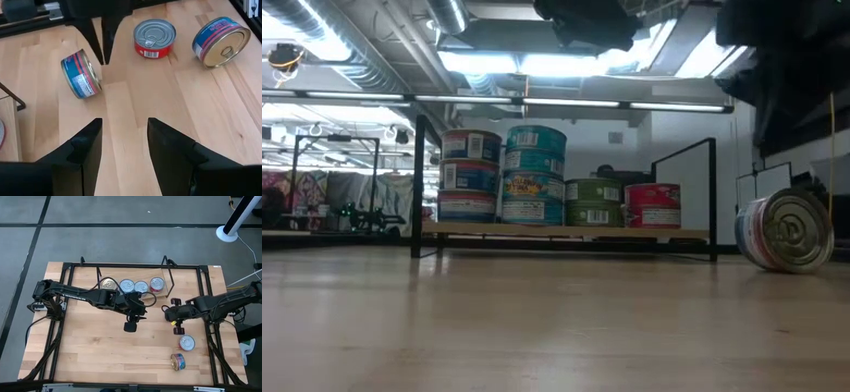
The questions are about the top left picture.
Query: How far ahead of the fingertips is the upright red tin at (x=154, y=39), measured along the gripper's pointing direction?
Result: 297 mm
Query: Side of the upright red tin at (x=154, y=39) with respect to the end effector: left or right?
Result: right
